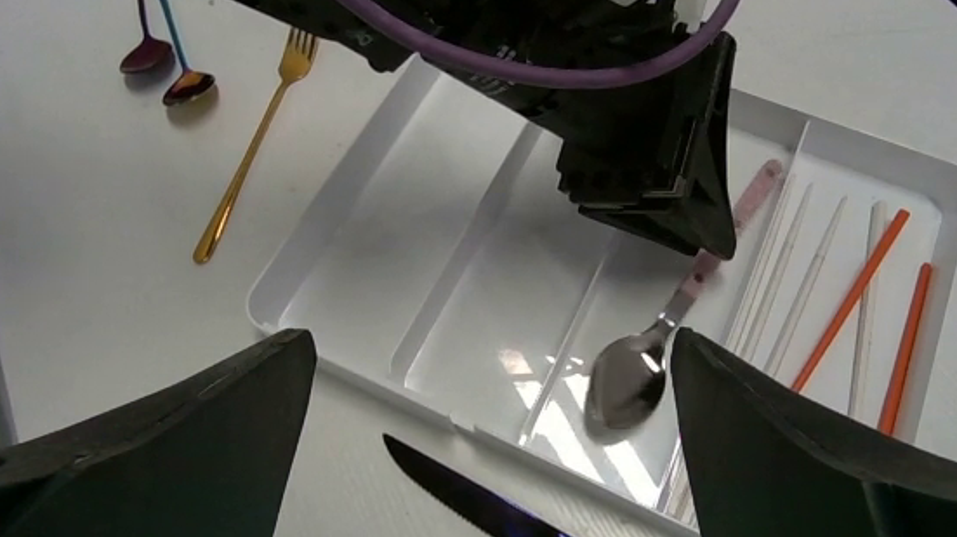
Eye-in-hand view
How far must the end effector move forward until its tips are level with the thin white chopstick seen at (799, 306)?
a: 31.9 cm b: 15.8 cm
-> b
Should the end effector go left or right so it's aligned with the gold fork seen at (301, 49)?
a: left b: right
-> a
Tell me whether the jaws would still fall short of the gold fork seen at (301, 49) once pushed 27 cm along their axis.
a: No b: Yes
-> b
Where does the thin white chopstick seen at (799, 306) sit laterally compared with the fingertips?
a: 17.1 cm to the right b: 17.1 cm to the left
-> a
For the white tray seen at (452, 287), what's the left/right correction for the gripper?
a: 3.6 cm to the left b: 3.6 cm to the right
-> a
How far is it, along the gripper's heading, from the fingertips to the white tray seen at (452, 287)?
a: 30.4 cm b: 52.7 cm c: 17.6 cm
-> c
